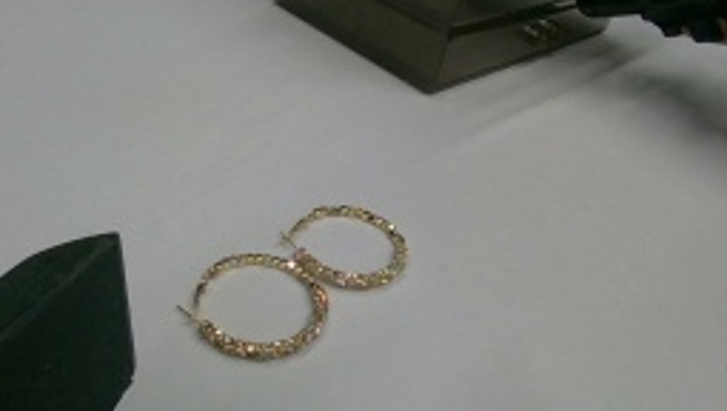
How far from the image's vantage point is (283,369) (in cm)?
18.5

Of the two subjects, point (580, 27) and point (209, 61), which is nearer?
point (209, 61)

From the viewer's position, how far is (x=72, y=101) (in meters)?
0.270

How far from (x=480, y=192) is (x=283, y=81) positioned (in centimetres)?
11.8

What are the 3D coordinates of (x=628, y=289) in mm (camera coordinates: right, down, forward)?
(108, 34, 248)

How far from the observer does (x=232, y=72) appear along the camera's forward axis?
317 millimetres

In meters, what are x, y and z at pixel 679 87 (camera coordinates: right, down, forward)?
(0.224, -0.084, 0.434)

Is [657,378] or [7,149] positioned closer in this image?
[657,378]

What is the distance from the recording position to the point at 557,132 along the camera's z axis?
0.340 meters

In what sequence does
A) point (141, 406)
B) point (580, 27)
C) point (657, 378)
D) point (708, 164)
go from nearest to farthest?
point (141, 406), point (657, 378), point (708, 164), point (580, 27)

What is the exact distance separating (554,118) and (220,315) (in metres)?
0.236

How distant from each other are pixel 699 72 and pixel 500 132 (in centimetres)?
23.6

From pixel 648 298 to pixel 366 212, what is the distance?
0.391 ft

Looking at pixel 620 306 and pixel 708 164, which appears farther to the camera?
pixel 708 164

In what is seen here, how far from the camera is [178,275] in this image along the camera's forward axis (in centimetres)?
20.5

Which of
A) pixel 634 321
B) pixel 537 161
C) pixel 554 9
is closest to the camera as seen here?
pixel 634 321

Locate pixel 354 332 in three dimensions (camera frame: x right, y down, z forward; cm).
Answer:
(-0.3, 4.1, 20.2)

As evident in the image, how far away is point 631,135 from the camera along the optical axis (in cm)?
35.7

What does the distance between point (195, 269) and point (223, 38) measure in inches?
7.03

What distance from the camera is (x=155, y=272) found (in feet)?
0.671

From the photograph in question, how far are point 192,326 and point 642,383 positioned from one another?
152 mm

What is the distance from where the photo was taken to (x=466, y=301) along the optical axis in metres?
0.224

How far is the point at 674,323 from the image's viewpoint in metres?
0.238
